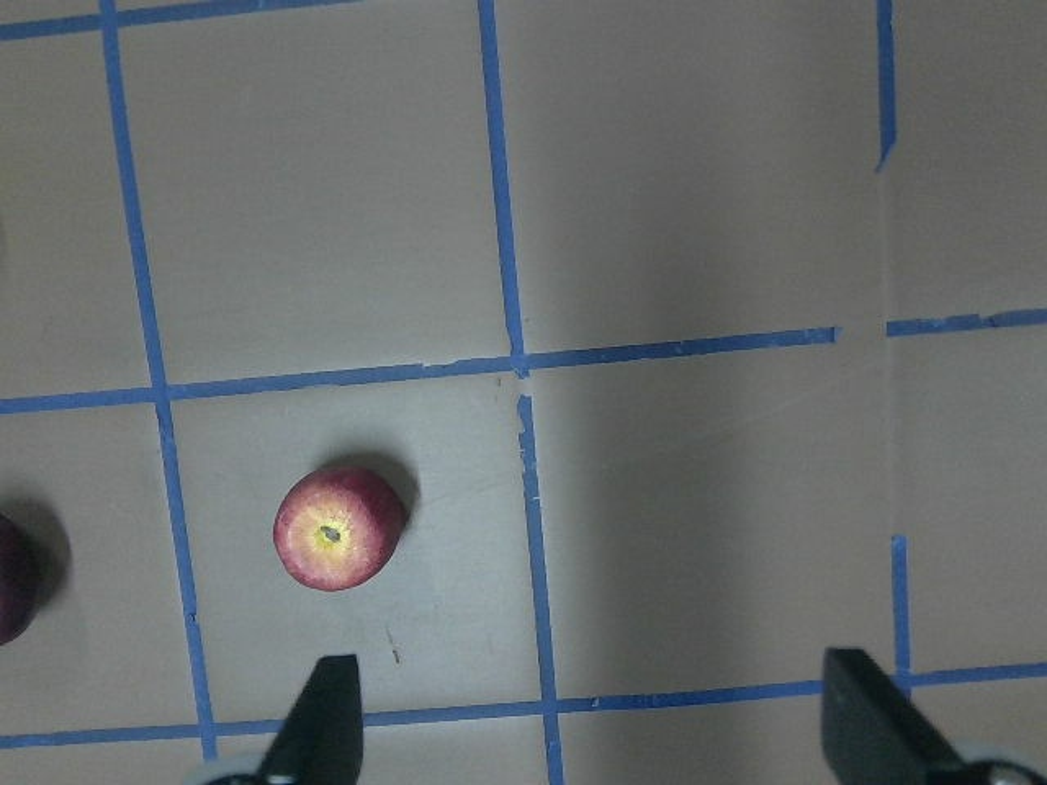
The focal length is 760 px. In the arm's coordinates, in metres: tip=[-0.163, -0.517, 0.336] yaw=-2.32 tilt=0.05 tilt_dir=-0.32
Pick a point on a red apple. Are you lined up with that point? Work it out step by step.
Red apple: pixel (337, 527)
Spot straight below the gripper: (561, 445)
Error right in the image ≈ -0.134 m
Error up in the image ≈ -0.038 m
Image right, in the arm's axes = (cos(yaw), sin(yaw)) = (cos(-2.32), sin(-2.32)) = (-0.681, -0.732)
Image up, in the arm's axes = (-sin(yaw), cos(yaw)) = (0.732, -0.681)
Move = error right × image right + error up × image up = -0.134 × (-0.681, -0.732) + (-0.038) × (0.732, -0.681) = (0.063, 0.124) m
Goal = tip + move = (-0.163, -0.517) + (0.063, 0.124) = (-0.100, -0.393) m
Distance to move = √(0.063² + 0.124²) = 0.139 m
Lined up (within 0.02 m)? 0.139 ≥ 0.02, so no
